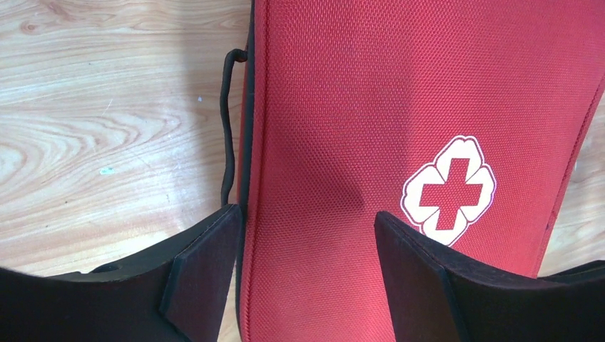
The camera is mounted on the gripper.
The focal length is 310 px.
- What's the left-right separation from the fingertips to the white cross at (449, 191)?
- 3.0 inches right
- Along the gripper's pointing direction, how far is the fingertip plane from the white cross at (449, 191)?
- 0.8 inches
